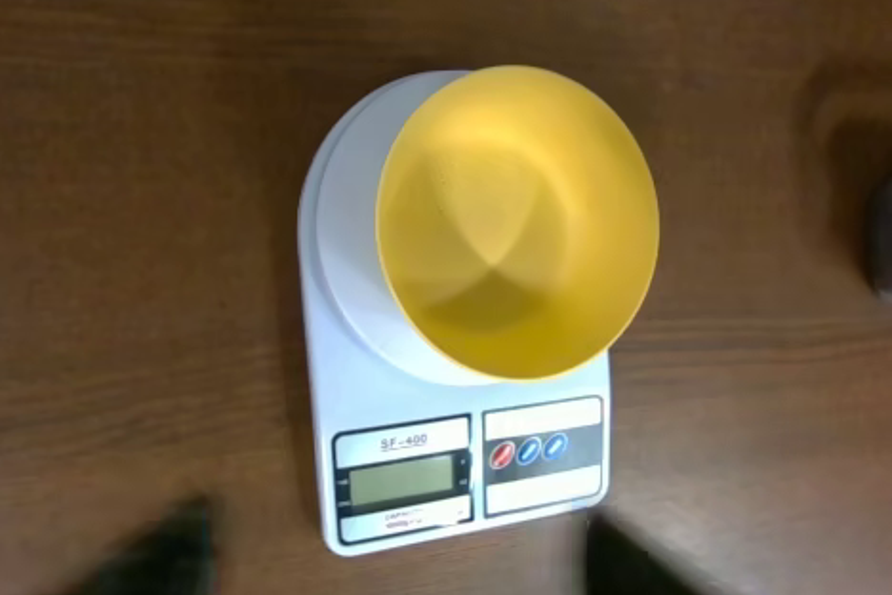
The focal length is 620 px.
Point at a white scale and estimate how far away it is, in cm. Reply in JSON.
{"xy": [456, 454], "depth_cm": 29.9}
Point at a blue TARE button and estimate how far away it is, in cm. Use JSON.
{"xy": [528, 451], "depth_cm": 31.1}
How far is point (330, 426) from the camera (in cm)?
27.9
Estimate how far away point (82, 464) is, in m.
0.270
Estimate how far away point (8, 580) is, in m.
0.263
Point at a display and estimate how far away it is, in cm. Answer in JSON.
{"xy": [410, 477], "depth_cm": 29.4}
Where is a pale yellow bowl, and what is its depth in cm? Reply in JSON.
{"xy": [515, 210], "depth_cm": 28.2}
